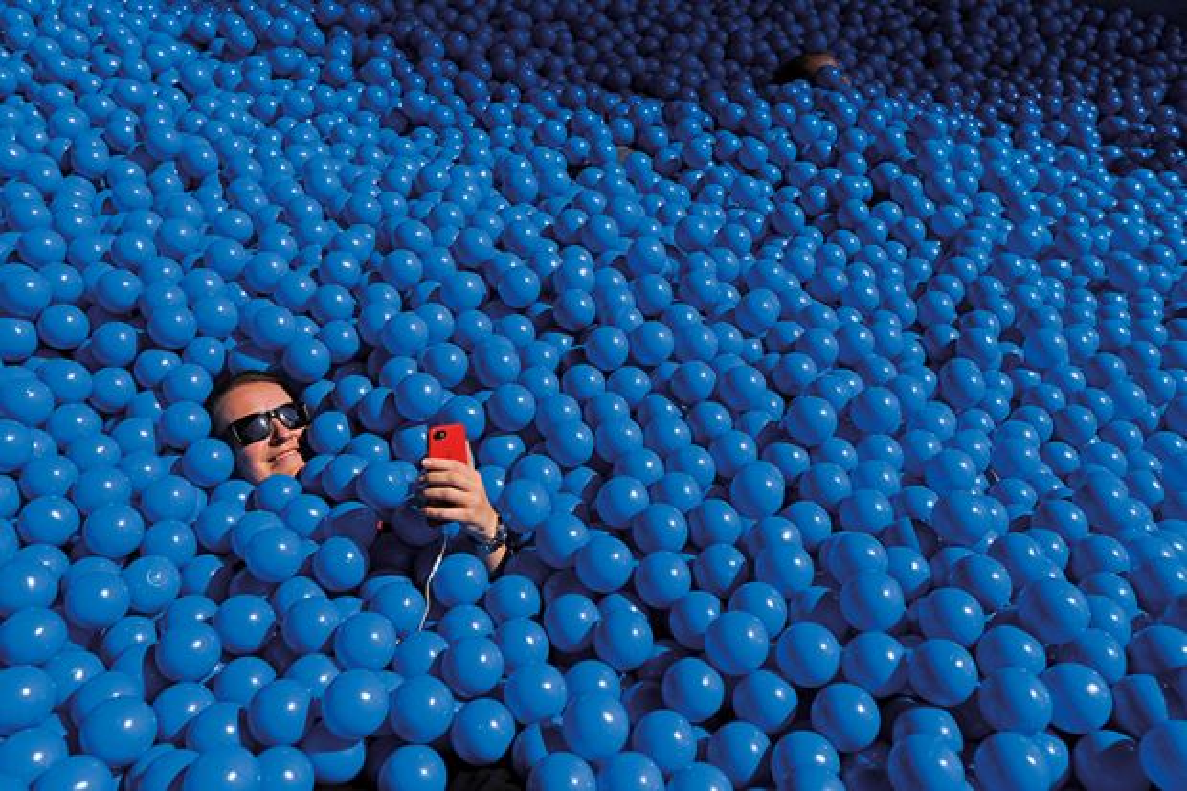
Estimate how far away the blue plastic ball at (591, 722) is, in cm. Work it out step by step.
Opposite edges: (595, 691), (595, 762)
True size ≈ 10.4 cm
Size in the image = 762 - 691 = 71 px
Focal length ≈ 920 px
Distance from the camera = focal length × true size / size in the image = 920 × 10.4 / 71 = 134.8 cm
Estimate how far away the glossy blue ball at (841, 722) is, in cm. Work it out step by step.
Opposite edges: (811, 718), (881, 718)
True size ≈ 10.4 cm
Size in the image = 881 - 811 = 70 px
Distance from the camera = focal length × true size / size in the image = 920 × 10.4 / 70 = 136.7 cm
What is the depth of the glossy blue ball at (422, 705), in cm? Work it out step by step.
Opposite edges: (422, 675), (422, 744)
True size ≈ 10.1 cm
Size in the image = 744 - 675 = 69 px
Distance from the camera = focal length × true size / size in the image = 920 × 10.1 / 69 = 134.7 cm
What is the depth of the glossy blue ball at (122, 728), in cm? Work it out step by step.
Opposite edges: (78, 732), (156, 732)
True size ≈ 11.1 cm
Size in the image = 156 - 78 = 78 px
Distance from the camera = focal length × true size / size in the image = 920 × 11.1 / 78 = 130.9 cm
